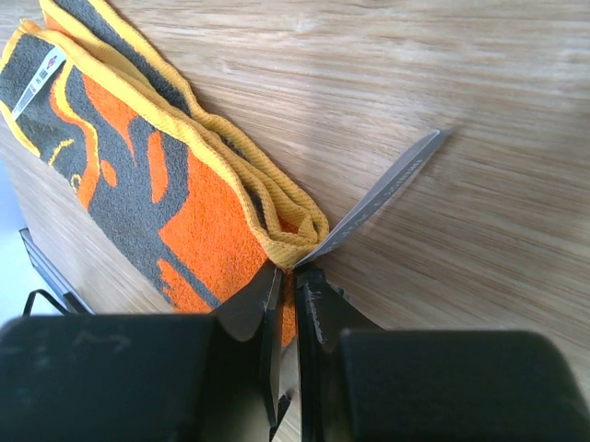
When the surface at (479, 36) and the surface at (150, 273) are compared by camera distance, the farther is the surface at (150, 273).
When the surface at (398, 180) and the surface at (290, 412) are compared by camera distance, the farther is the surface at (290, 412).
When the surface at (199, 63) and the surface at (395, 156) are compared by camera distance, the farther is the surface at (199, 63).
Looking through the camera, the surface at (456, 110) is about 9.1 centimeters away.
